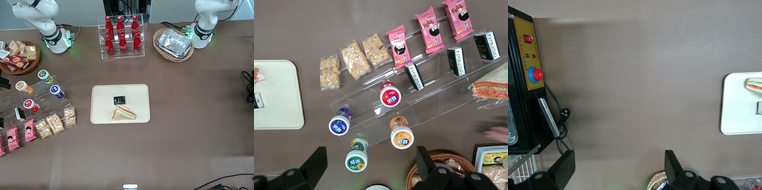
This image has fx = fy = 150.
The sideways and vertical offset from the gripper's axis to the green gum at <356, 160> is 6 centimetres to the left and 14 centimetres down.
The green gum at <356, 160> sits 38 centimetres from the camera.
